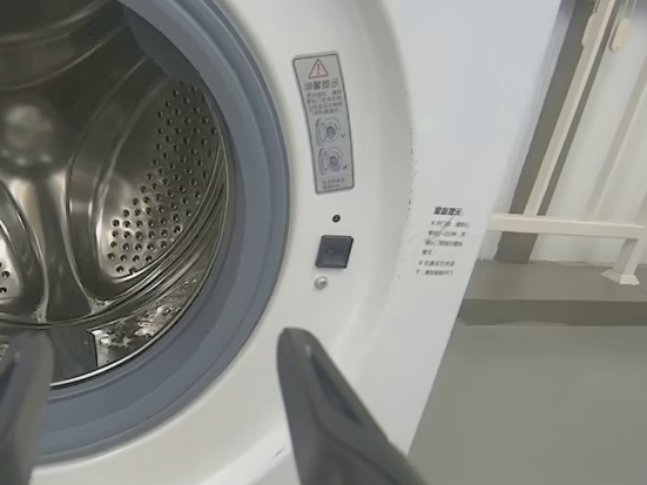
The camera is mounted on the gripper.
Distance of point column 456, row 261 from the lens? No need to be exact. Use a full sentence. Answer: Point column 456, row 261 has a depth from the camera of 14 in.
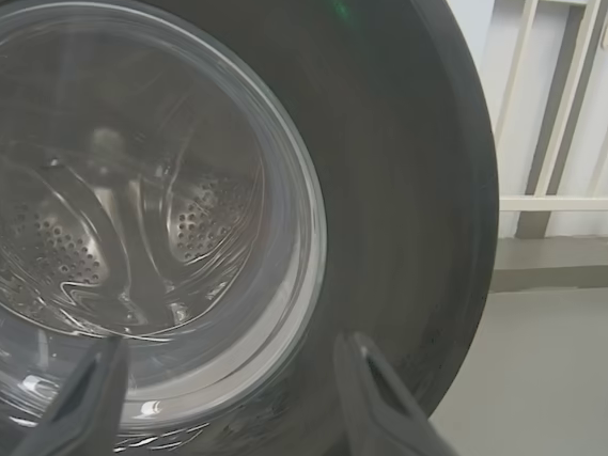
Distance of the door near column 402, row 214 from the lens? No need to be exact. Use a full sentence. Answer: The door near column 402, row 214 has a depth from the camera of 13 in.
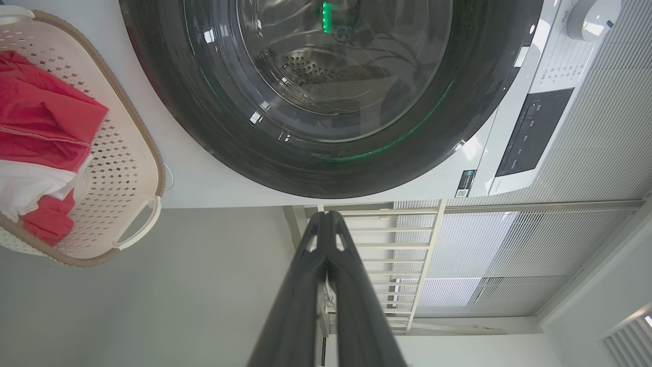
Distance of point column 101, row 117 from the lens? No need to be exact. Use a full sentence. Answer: Point column 101, row 117 has a depth from the camera of 14 in.
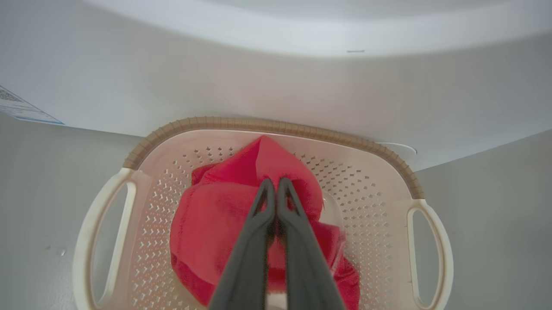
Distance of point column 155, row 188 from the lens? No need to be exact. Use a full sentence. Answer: Point column 155, row 188 has a depth from the camera of 8 in.
